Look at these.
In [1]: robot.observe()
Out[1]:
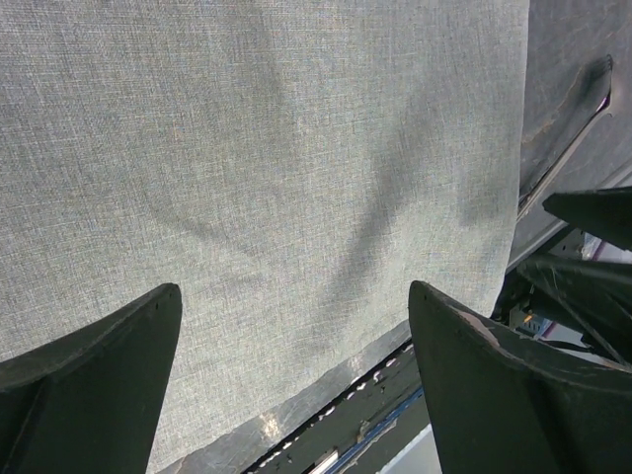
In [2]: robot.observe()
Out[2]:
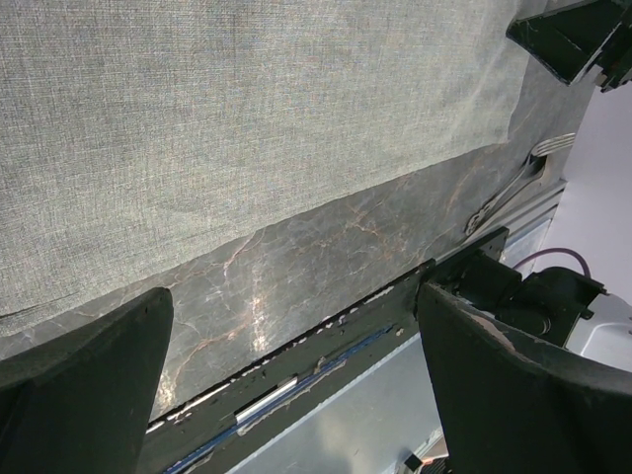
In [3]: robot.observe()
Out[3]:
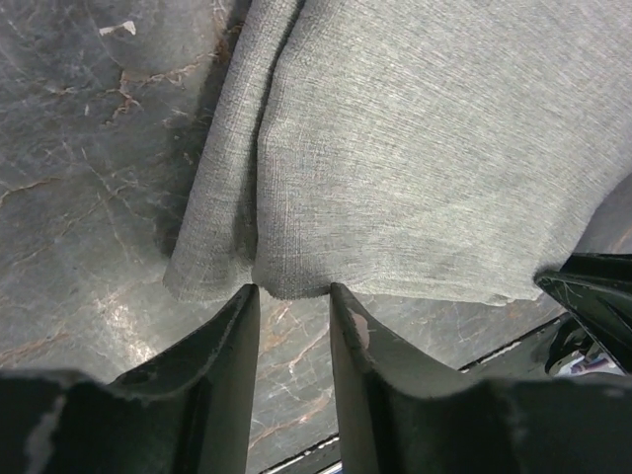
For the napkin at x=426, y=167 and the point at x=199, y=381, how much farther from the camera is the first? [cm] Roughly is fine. 12 cm
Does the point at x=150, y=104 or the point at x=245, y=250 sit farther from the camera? The point at x=245, y=250
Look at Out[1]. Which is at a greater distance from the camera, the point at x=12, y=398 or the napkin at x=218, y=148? The napkin at x=218, y=148
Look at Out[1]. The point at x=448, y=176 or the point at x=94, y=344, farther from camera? The point at x=448, y=176
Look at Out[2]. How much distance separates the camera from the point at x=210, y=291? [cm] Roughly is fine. 28 cm
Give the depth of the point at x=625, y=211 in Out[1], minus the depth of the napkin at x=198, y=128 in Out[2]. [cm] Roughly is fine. 4 cm
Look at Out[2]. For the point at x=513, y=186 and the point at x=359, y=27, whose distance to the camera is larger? The point at x=513, y=186
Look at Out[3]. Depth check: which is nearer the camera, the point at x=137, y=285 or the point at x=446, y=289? The point at x=137, y=285
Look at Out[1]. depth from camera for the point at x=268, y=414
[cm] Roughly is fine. 29 cm
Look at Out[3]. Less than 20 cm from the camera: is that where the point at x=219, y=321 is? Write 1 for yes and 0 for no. 1
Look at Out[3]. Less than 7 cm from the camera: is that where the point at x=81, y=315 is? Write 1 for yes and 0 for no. 0
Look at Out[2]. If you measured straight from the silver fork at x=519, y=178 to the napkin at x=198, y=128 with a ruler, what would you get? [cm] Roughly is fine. 48 cm
